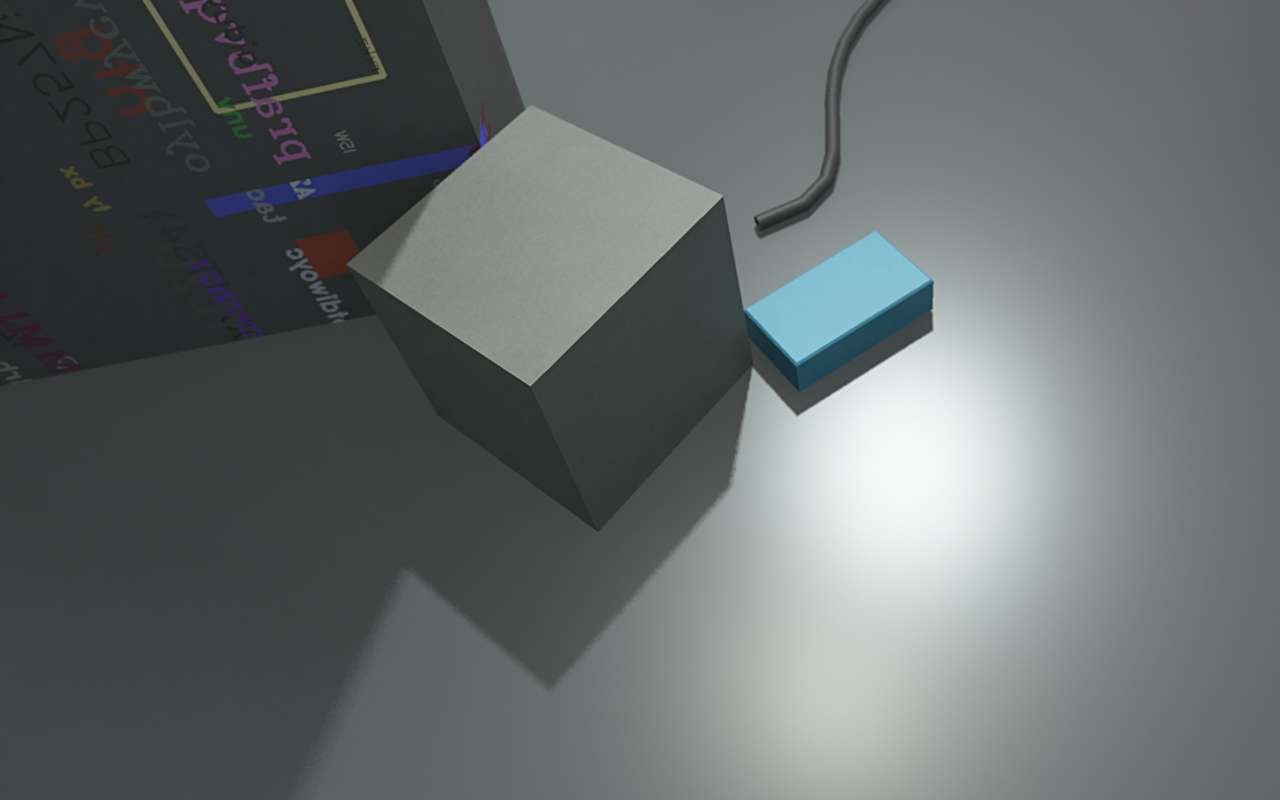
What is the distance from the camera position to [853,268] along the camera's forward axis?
0.23m

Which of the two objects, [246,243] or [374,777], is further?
[246,243]

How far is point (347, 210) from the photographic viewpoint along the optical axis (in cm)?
23.7

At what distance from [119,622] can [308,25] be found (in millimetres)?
128

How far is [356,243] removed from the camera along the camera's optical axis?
245mm

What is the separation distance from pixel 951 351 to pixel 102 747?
18.7cm

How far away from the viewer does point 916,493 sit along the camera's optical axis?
0.21 meters

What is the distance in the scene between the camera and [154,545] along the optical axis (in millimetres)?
238

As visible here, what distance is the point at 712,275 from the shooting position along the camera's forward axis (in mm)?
205

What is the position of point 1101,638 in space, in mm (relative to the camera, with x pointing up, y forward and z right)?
(-41, 188, 79)

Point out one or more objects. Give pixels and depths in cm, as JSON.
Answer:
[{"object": "block", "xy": [839, 310], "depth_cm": 22.6}]

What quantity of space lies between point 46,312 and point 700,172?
0.521ft

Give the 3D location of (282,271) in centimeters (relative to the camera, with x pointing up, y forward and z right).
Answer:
(2.9, 25.0, -8.2)

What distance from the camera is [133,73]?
0.20 m

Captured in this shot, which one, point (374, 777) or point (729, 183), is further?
point (729, 183)

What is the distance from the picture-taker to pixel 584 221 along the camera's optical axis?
0.20m

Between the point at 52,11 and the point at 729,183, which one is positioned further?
the point at 729,183

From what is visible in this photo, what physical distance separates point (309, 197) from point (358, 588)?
8.3 cm
